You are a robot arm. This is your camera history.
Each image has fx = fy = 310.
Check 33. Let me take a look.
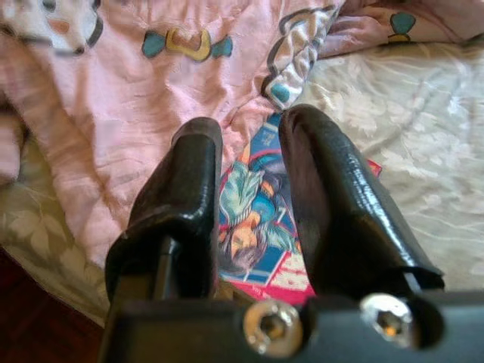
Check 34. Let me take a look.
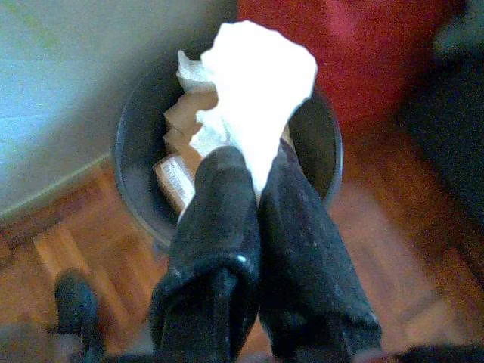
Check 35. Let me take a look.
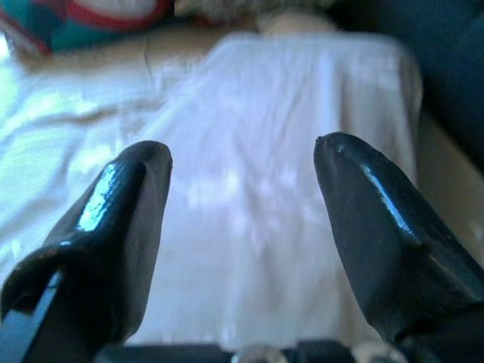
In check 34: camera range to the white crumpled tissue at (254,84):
0.081 meters
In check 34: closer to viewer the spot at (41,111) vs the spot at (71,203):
The spot at (41,111)
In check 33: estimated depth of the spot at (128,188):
0.319 meters
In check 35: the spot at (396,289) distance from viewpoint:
0.061 meters
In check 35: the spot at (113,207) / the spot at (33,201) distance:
0.518 meters
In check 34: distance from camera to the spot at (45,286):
0.620 meters
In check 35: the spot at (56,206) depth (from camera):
0.472 meters
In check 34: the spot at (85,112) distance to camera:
0.417 meters
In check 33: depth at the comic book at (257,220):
0.304 meters
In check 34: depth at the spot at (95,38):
0.329 meters
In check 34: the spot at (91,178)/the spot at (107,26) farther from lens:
The spot at (91,178)
